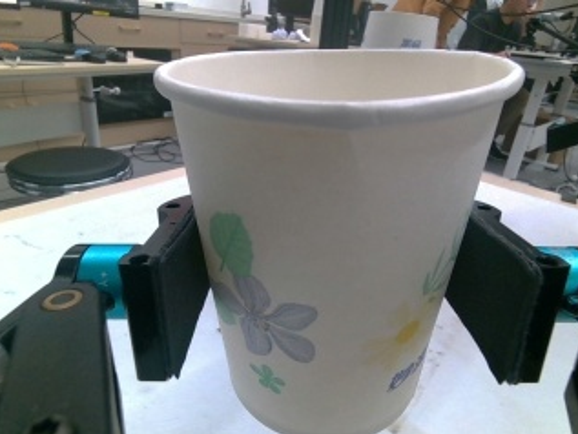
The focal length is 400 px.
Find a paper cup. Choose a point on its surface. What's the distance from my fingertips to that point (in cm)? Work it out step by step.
Where the fingertips would meet: pixel (322, 245), depth ≈ 11.4 cm
Paper cup: pixel (396, 30), depth ≈ 28.9 cm
Forward = object depth - fingertip depth = 28.9 - 11.4 = 17.5 cm
Right of the fingertips ≈ 7.0 cm
Down from the fingertips ≈ -14.6 cm
Straight-line distance = √(forward² + right² + down²) = √(17.5² + 7.0² + (-14.6)²) = 23.8 cm
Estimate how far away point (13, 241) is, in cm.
33.4
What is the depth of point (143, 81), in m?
2.60
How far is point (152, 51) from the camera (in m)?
2.49
